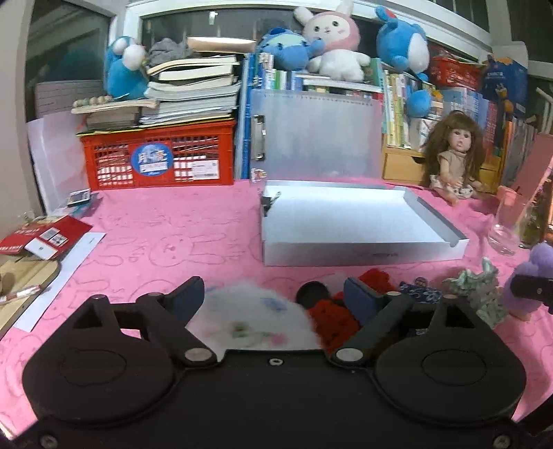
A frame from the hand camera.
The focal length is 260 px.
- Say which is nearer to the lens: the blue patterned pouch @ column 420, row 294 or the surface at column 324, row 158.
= blue patterned pouch @ column 420, row 294
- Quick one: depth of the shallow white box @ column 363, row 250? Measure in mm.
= 295
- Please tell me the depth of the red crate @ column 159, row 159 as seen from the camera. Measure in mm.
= 533
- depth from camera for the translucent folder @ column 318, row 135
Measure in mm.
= 564
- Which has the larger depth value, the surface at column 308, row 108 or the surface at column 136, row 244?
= surface at column 308, row 108
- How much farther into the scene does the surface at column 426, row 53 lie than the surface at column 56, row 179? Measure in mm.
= 165
